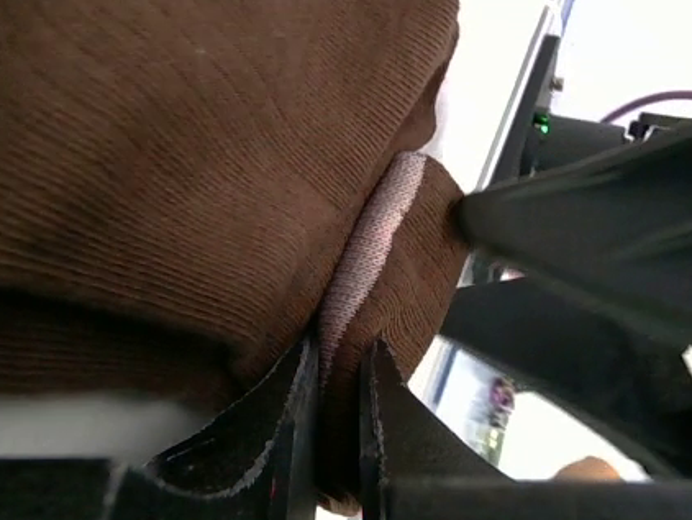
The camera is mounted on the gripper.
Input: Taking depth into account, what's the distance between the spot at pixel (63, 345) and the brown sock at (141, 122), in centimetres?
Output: 3.4
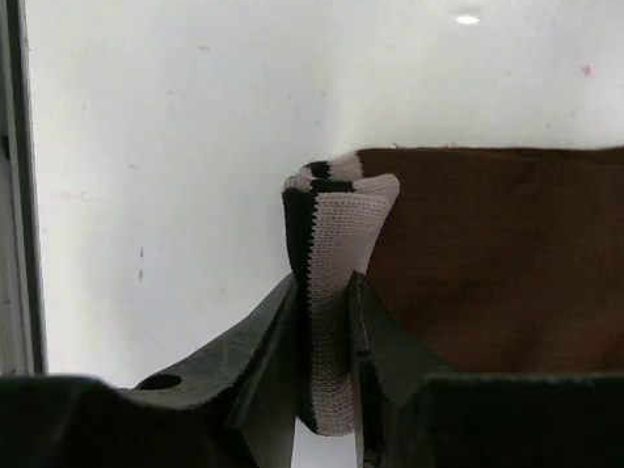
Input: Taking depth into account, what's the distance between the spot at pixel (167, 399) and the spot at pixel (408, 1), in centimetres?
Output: 11.8
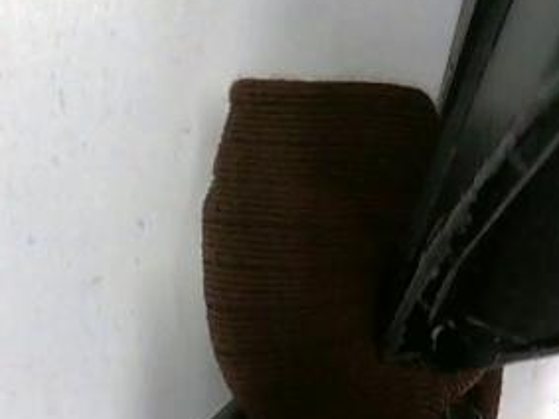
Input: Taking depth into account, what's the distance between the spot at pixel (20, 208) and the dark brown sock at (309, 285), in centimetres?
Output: 5.4
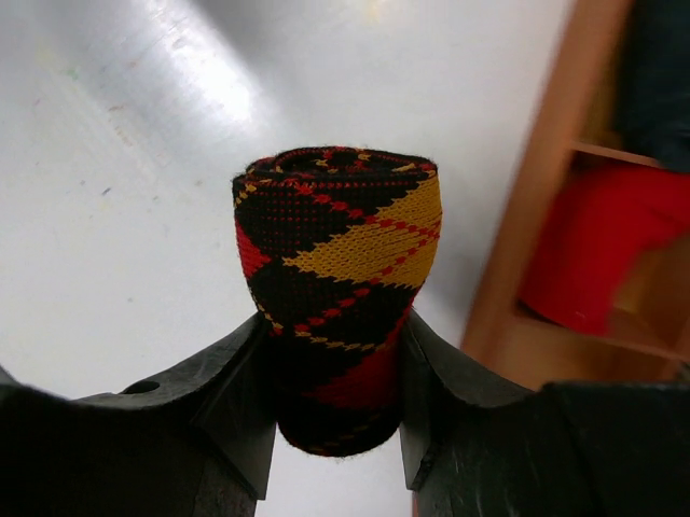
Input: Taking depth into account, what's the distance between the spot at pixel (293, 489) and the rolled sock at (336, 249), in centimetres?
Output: 30.4
